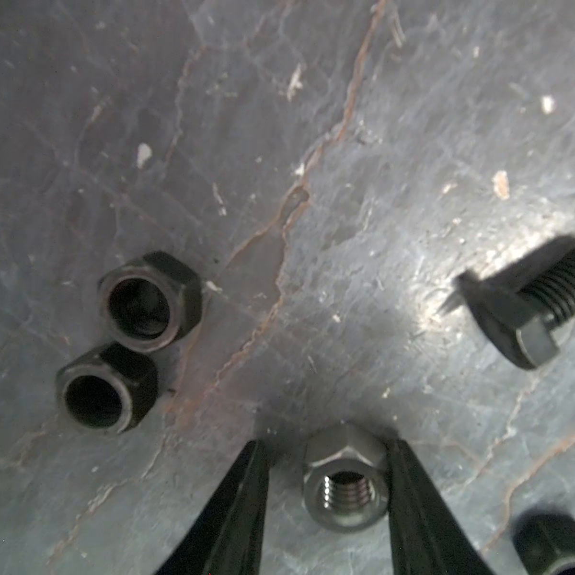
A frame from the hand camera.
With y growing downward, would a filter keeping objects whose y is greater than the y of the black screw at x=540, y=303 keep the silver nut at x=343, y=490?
yes
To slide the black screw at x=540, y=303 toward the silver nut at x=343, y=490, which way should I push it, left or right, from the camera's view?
left
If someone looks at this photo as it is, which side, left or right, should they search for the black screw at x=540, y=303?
right
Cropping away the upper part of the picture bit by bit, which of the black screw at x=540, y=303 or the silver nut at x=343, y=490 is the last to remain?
the silver nut
